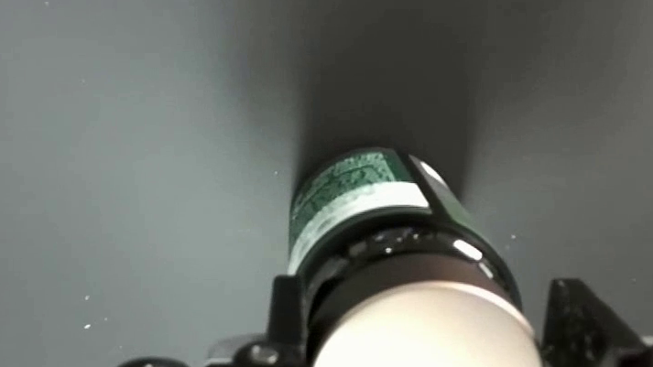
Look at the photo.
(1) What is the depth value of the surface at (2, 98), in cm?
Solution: 24.3 cm
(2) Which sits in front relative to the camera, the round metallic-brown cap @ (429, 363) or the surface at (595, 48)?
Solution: the round metallic-brown cap @ (429, 363)
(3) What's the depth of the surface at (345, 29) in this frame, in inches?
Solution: 9.6 in
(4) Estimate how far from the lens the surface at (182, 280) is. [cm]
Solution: 26.8 cm
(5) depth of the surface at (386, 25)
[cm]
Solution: 24.3 cm
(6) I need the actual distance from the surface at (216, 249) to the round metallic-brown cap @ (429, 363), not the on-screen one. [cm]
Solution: 13.6 cm
